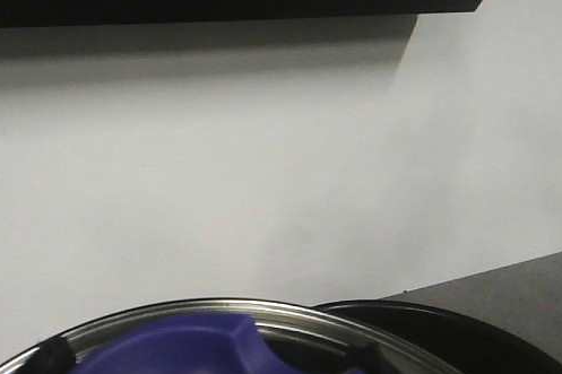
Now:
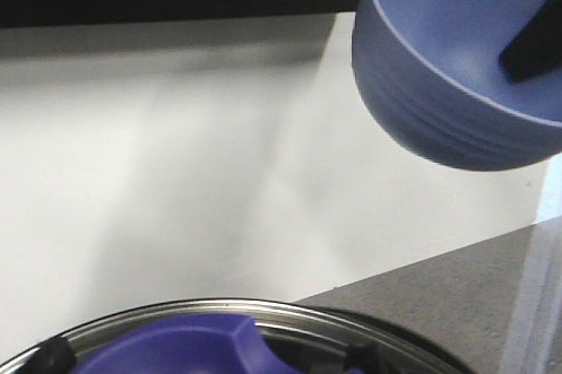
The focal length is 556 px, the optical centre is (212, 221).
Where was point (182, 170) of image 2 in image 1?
[257, 166]
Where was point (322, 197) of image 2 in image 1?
[395, 198]
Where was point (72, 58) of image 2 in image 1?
[161, 55]
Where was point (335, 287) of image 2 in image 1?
[403, 292]
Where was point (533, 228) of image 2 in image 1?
out of view
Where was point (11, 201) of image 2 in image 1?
[97, 191]
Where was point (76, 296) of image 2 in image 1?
[150, 286]
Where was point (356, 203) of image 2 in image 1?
[430, 207]
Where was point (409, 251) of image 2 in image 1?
[483, 258]
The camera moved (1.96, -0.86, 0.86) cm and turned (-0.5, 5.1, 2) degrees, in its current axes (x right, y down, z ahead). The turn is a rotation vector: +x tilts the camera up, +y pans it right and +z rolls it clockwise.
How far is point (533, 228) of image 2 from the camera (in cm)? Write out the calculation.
Match in image 1: out of view, so can't triangulate
Depth by eye ≈ 78.7 cm
